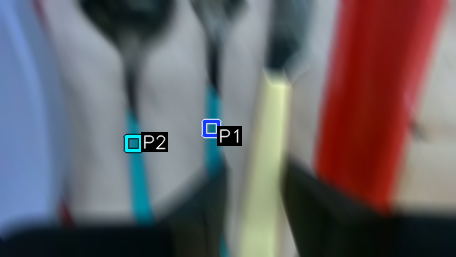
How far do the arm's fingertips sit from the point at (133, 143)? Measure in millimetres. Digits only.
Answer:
61
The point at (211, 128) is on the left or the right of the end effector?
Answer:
left
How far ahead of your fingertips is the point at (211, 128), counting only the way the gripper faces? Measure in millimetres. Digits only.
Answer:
8
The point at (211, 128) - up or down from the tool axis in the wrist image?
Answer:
up
